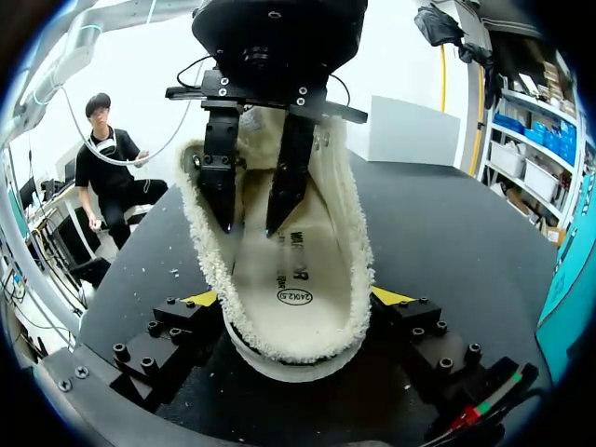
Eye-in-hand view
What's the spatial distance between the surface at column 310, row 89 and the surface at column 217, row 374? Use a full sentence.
The surface at column 310, row 89 and the surface at column 217, row 374 sit about 17.3 centimeters from each other.

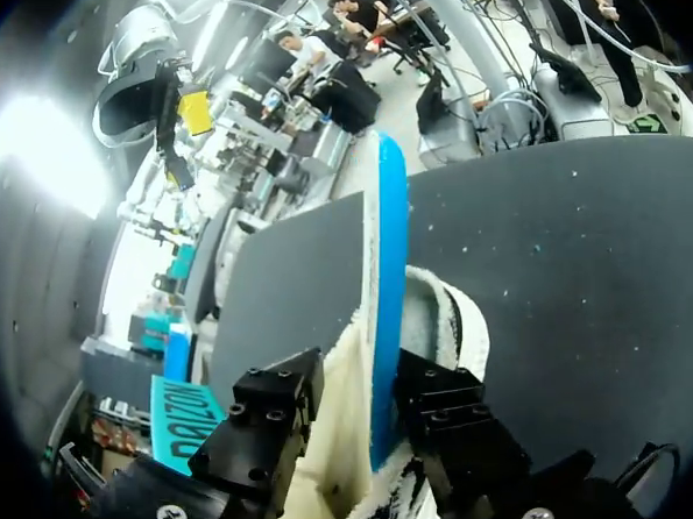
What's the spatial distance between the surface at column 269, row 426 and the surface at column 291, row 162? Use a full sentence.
The surface at column 269, row 426 and the surface at column 291, row 162 sit about 231.8 centimeters from each other.

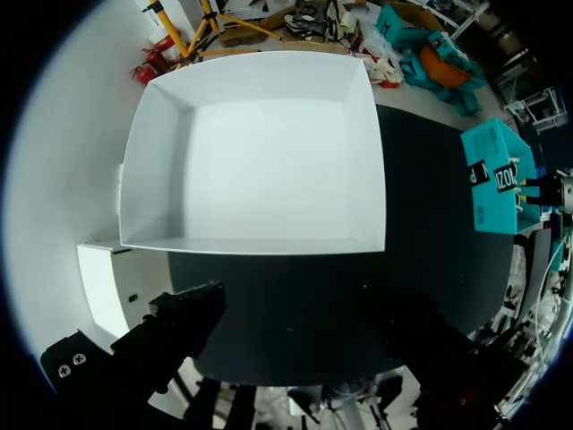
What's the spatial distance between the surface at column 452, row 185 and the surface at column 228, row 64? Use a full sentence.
The surface at column 452, row 185 and the surface at column 228, row 64 sit about 55.3 centimeters from each other.

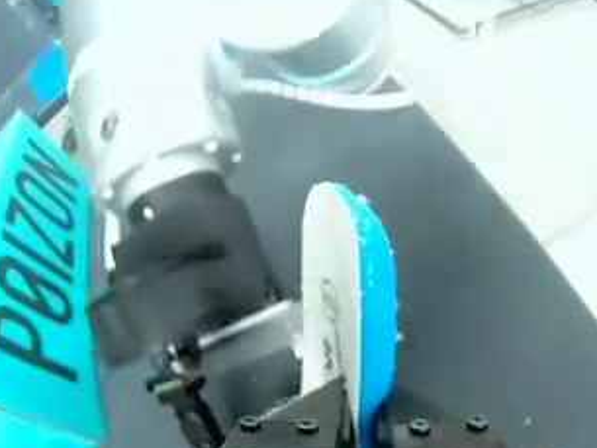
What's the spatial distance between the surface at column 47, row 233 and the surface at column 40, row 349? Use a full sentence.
The surface at column 47, row 233 and the surface at column 40, row 349 sit about 15.4 centimeters from each other.

